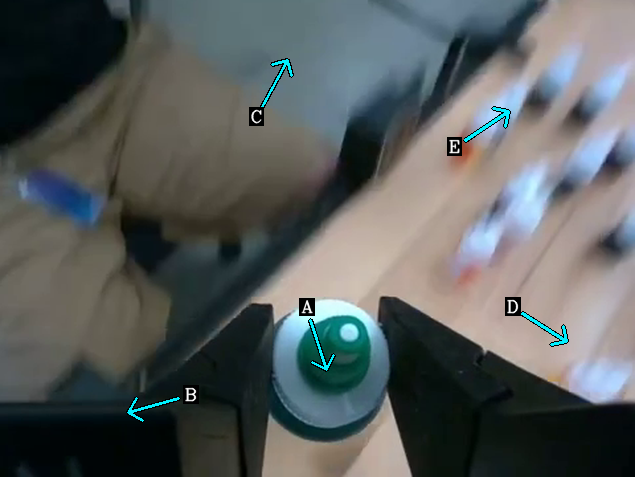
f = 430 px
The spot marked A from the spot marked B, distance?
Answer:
0.055 m
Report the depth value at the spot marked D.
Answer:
0.256 m
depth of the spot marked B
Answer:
0.035 m
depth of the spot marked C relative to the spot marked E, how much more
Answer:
1.085 m
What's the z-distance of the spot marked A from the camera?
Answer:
0.086 m
